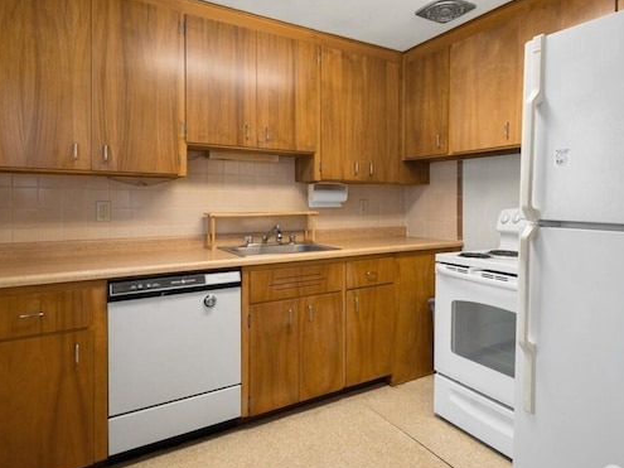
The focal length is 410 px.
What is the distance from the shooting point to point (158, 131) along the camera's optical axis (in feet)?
7.40

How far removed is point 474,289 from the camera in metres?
2.09

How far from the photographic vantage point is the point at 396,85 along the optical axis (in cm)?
314

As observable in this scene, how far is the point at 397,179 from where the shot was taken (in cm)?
317

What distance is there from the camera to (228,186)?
2.79m

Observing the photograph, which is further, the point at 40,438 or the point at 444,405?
the point at 444,405

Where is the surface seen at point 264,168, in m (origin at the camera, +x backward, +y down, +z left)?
(-2.92, -0.47, 0.34)

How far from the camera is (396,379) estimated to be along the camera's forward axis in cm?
275

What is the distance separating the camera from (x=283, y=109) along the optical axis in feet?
8.71

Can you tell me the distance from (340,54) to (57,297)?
90.1 inches

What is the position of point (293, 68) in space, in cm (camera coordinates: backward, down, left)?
(-268, -109, 12)

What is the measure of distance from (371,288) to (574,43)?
1726mm

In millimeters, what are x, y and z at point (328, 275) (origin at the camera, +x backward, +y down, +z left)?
(-2470, 251, -102)

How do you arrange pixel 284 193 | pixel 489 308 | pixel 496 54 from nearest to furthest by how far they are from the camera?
pixel 489 308
pixel 496 54
pixel 284 193

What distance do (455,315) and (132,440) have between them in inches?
68.7

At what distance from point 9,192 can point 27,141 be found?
1.23ft

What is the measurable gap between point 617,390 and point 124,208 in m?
2.46

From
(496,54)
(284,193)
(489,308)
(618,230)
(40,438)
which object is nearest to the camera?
(618,230)

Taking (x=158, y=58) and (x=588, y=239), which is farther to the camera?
(x=158, y=58)

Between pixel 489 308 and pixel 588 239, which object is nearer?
pixel 588 239

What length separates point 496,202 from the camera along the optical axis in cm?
284

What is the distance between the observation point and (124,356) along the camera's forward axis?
1.89 m

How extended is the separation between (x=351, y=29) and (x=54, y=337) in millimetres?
2475
